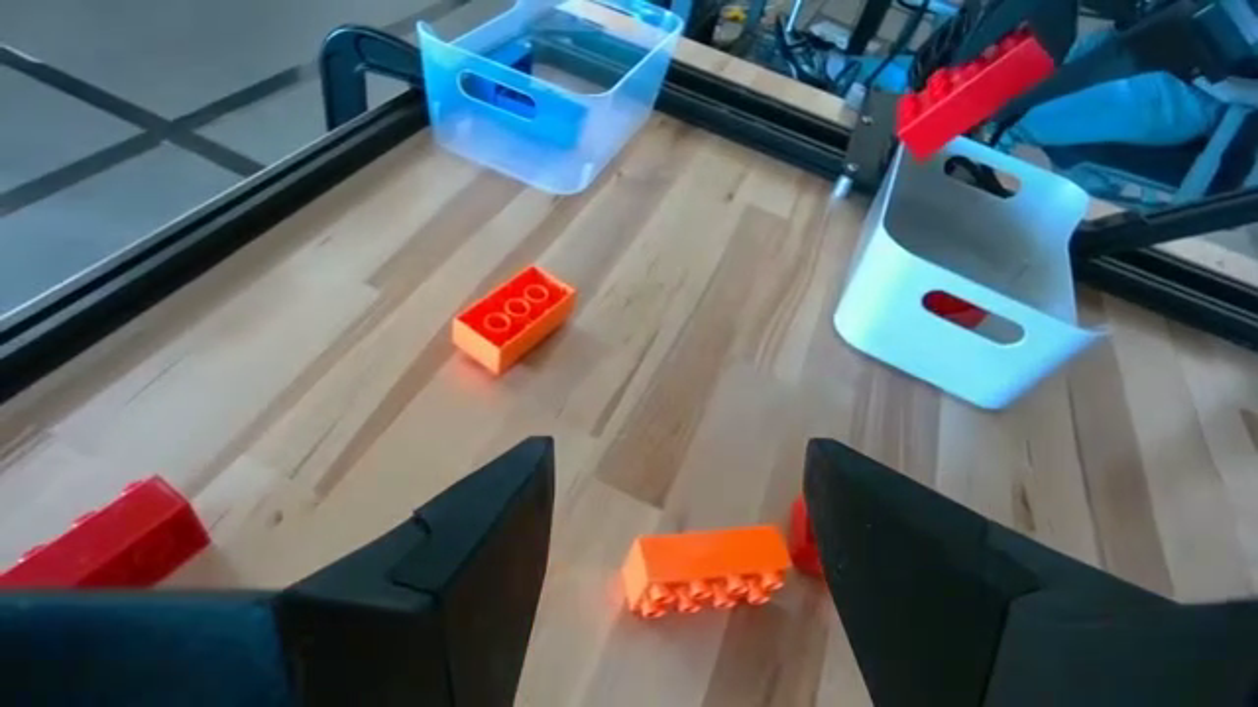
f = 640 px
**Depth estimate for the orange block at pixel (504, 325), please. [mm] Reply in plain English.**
Along the camera's viewing axis, the orange block at pixel (504, 325) is 336 millimetres out.

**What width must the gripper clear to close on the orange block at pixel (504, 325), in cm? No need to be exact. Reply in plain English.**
The width of the orange block at pixel (504, 325) is 4 centimetres.

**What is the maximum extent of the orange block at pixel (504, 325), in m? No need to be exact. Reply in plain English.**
The estimated length of the orange block at pixel (504, 325) is 0.07 metres.

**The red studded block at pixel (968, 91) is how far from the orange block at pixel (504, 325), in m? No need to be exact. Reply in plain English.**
The segment joining the orange block at pixel (504, 325) and the red studded block at pixel (968, 91) has a length of 0.25 metres.

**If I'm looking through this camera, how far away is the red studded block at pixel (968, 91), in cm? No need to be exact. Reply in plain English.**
The red studded block at pixel (968, 91) is at a depth of 29 centimetres.

